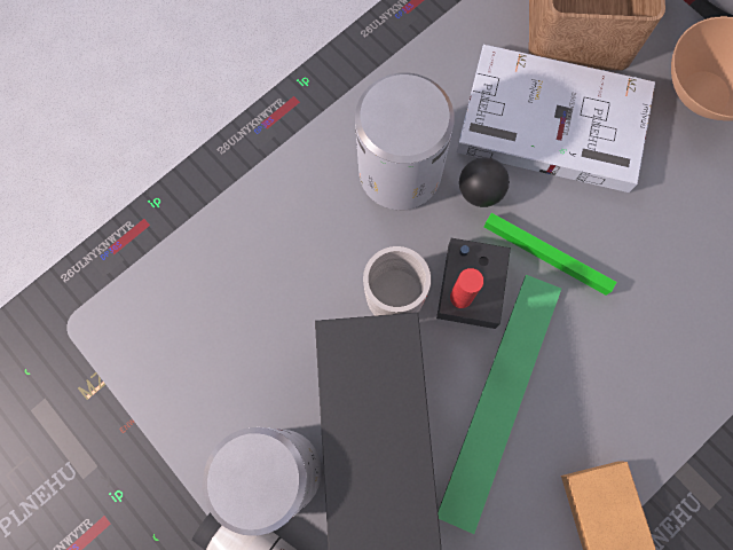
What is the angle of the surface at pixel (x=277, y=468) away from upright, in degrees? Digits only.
90
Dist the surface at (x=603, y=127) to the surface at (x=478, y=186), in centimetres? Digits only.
13
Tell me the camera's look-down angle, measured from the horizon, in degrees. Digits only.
76
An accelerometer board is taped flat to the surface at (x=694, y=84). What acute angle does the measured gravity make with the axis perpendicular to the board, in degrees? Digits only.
0
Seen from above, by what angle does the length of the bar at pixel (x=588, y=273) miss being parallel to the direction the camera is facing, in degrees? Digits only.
54
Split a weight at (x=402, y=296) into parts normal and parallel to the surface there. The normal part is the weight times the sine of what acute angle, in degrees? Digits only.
90
